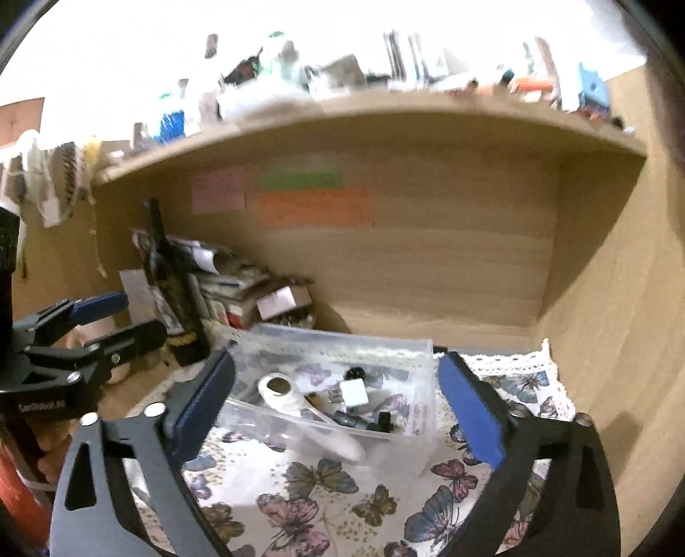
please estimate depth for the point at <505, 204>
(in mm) 333 mm
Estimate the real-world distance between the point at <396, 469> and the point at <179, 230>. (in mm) 619 mm
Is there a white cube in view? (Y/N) Y
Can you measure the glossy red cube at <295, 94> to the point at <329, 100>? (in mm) can't see any glossy red cube
